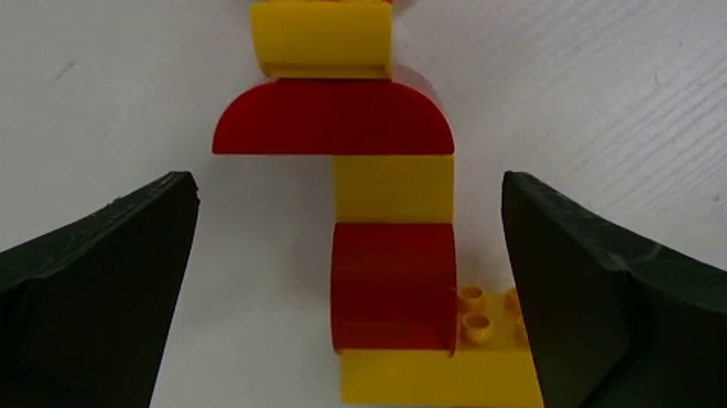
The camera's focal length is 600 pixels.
[request] Going from the top of the image toward the bottom, which do you get to later: the yellow brick at [374, 188] or the yellow lego at [307, 35]?
[reply] the yellow brick
[request] Sorting by position in the frame with the highest in the image listed first, which of the yellow brick at [374, 188] or the yellow lego at [307, 35] comes first?
[reply] the yellow lego
